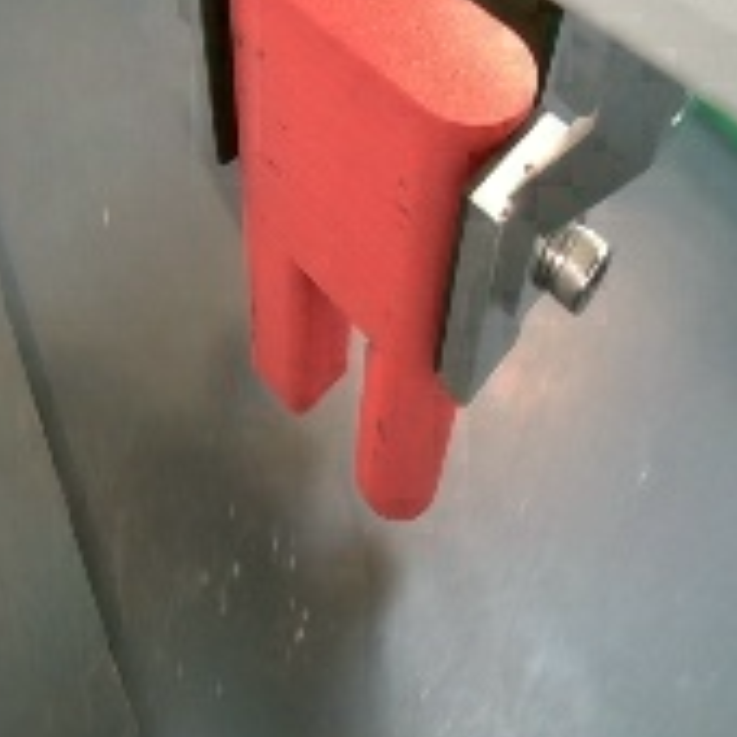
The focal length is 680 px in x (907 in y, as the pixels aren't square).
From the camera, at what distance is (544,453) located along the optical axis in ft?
0.782

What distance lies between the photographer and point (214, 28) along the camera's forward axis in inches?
5.36

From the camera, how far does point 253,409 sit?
0.776 ft

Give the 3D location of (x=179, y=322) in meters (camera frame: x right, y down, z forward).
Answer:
(-0.071, -0.013, 0.252)

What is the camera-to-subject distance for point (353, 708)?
194 mm

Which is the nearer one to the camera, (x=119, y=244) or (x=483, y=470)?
(x=483, y=470)

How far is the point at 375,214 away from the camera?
4.89 inches

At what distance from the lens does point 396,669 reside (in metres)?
0.200

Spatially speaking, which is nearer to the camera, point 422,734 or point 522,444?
point 422,734

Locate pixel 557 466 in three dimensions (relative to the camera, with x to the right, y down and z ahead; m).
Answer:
(0.064, 0.025, 0.236)

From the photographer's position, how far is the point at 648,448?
243 mm

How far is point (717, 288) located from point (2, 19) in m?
0.350

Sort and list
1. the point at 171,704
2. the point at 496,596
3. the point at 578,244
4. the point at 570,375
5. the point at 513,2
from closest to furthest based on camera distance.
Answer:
the point at 578,244, the point at 171,704, the point at 496,596, the point at 570,375, the point at 513,2

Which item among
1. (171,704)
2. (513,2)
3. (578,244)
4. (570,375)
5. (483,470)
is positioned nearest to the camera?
(578,244)

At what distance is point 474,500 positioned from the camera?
228 millimetres

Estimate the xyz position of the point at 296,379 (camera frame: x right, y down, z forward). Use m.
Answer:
(-0.020, 0.002, 0.188)

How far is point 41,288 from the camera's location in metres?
0.254

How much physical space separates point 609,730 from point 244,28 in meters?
0.171

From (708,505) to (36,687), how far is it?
0.210 meters

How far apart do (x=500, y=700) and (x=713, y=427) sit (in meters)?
0.113

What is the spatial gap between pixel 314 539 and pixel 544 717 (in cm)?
7.8

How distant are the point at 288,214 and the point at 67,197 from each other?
17.5 cm

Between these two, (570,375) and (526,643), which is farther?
(570,375)
